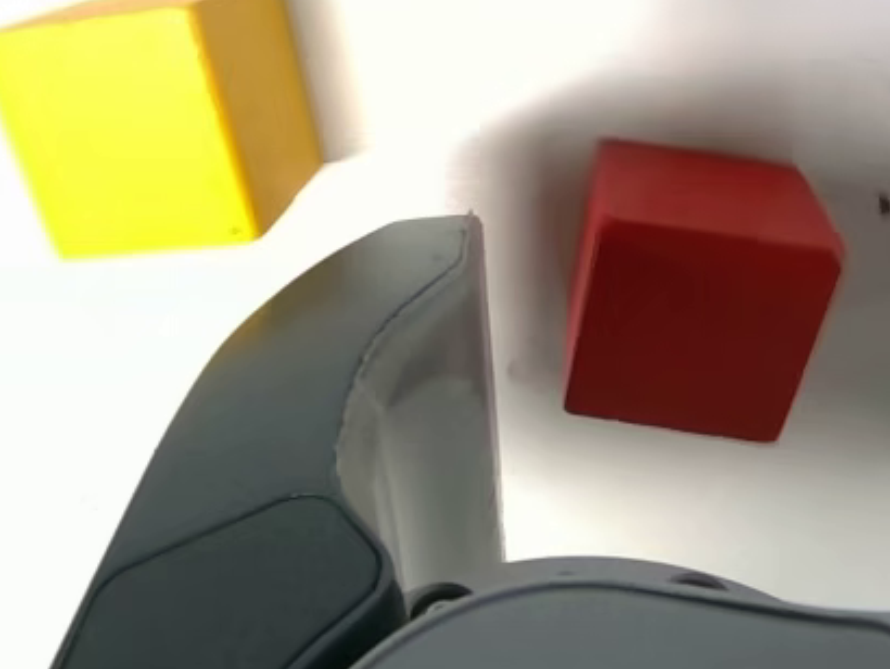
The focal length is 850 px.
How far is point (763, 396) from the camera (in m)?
0.146
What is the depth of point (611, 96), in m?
0.166
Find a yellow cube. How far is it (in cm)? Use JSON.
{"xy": [155, 107], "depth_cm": 13.5}
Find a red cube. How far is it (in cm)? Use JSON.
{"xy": [708, 268], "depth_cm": 13.6}
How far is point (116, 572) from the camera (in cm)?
7.0
